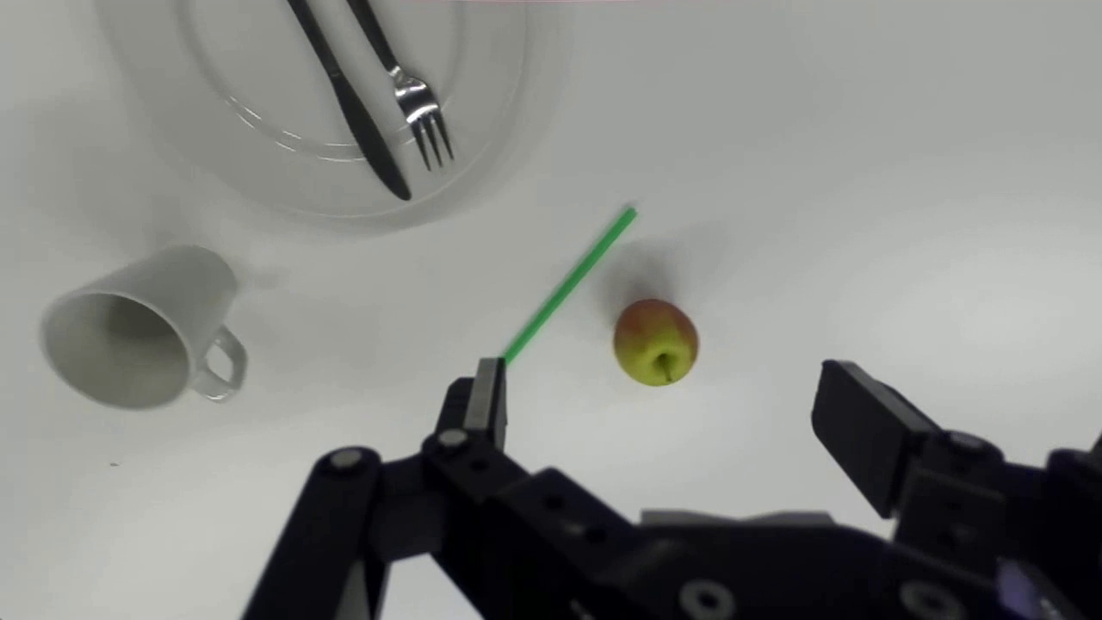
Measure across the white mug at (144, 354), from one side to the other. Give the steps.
True size ≈ 9.5 cm
Opposite edges: (134, 263), (150, 407)
Size in pixels = √((150 - 134)² + (407 - 263)²) = 145 px
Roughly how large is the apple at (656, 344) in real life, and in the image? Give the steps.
True size ≈ 6.7 cm
Opposite edges: (656, 299), (656, 385)
Size in pixels = 385 - 299 = 86 px
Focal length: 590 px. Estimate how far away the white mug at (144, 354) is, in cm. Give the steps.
Distance = focal length · true size / size in pixels = 590 · 9.5 / 145 = 38.7 cm
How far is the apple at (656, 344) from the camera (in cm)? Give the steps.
Distance = focal length · true size / size in pixels = 590 · 6.7 / 86 = 46.0 cm
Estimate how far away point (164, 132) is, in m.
0.387
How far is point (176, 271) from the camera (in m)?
0.400
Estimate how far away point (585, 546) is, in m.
0.081
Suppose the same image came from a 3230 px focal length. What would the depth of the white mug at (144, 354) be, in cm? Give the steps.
Distance = focal length · true size / size in pixels = 3230 · 9.5 / 145 = 211.6 cm
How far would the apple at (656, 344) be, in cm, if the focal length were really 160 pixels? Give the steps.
Distance = focal length · true size / size in pixels = 160 · 6.7 / 86 = 12.5 cm
